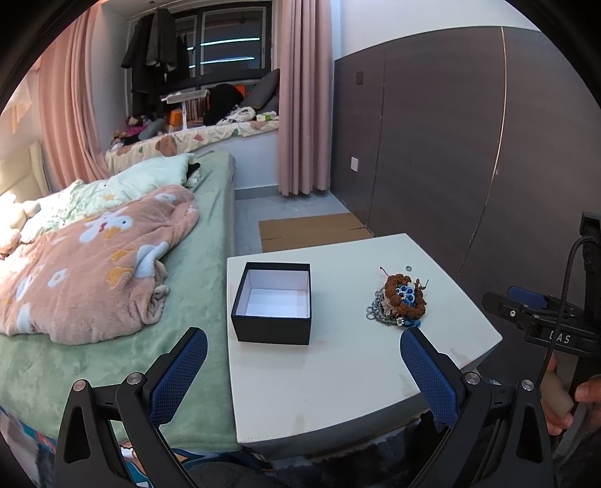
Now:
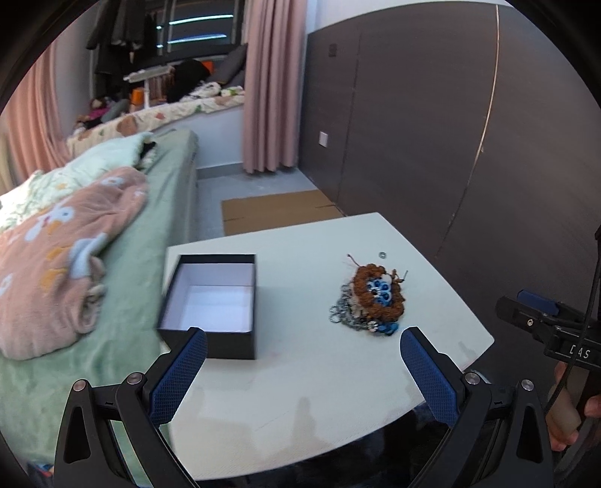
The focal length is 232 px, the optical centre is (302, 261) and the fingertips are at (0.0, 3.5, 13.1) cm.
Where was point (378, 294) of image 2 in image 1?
[404, 296]
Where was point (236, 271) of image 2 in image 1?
[293, 277]
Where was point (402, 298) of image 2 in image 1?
[424, 302]
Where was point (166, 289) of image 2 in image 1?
[237, 289]
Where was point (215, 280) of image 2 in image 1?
[273, 284]
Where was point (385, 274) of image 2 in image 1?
[410, 282]
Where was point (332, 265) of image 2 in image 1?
[367, 276]
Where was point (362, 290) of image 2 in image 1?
[392, 293]
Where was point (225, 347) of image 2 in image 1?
[286, 332]
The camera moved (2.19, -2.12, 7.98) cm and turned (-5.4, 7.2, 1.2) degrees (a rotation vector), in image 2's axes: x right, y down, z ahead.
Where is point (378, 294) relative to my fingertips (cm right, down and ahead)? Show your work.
Match in image 1: (404, 296)
Lens distortion: too large to triangulate
Estimated depth ≈ 28.0 cm
Right of the camera ≈ 9.6 cm
Down from the camera ≈ 4.2 cm
From the fingertips = (right, down, depth) - fingertips = (9.6, 4.2, 28.0) - (0.0, 3.5, 13.1) = (9.6, 0.7, 14.9) cm
Would closing now pinch that exact spot? no
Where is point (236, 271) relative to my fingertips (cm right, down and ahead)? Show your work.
Match in image 1: (293, 277)
Lens distortion: small
With the camera's turn undone = (293, 277) rotated by (5.4, -7.2, -1.2) degrees = (264, 256)
Parallax in x = 264 - 236 = 28 px
Pixels from centre = 264 - 302 = -38 px
Depth = (focal length · move right - pixels from centre · move ahead) / parallax = (232 · 2.19 - (-38) · 7.98) / 28 = (508.08 - (-303.24)) / 28 = 811.32 / 28 = 29.0 cm
Right of the camera ≈ -8.5 cm
Down from the camera ≈ 1.3 cm
From the fingertips = (right, down, depth) - fingertips = (-8.5, 1.3, 29.0) - (0.0, 3.5, 13.1) = (-8.5, -2.2, 15.9) cm
Would closing now pinch that exact spot? no
